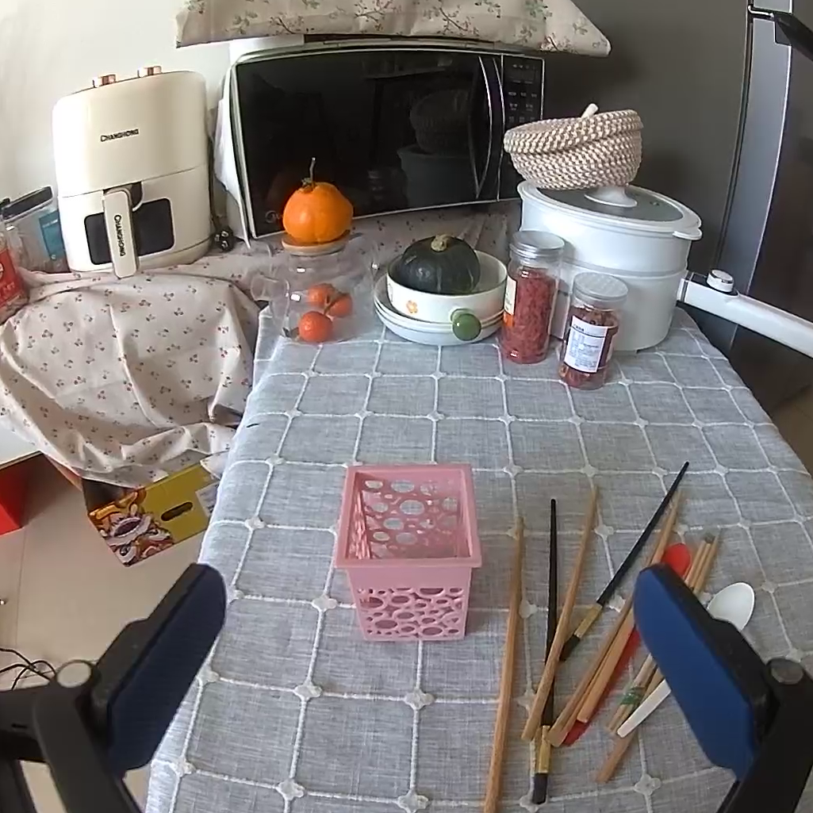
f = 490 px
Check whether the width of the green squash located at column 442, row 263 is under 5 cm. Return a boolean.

False

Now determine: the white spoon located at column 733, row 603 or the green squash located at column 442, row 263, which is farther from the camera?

The green squash

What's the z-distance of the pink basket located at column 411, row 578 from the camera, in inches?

About 10.1 in

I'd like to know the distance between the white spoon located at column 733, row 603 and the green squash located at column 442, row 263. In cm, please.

About 46.3 cm

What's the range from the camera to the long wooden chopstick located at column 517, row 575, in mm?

About 343 mm

